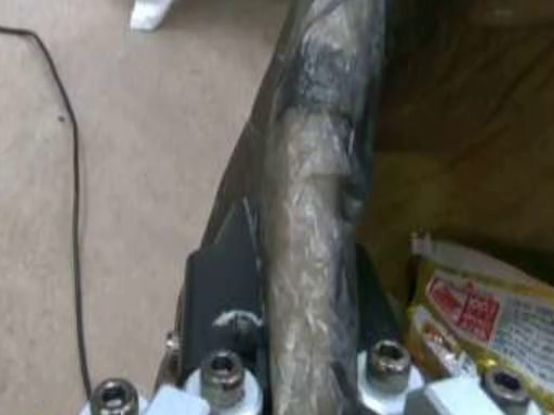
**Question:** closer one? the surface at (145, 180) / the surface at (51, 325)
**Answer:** Looks like the surface at (51, 325).

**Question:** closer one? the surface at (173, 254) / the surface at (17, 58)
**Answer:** Looks like the surface at (173, 254).

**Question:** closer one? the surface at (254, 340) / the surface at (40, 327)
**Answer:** Looks like the surface at (254, 340).

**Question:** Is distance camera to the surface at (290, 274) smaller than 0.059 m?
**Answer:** no

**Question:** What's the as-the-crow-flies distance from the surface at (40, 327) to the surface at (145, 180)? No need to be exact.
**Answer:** Roughly 0.19 m in a straight line.

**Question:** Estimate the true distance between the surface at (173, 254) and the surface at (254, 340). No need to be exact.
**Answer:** Roughly 0.50 m in a straight line.

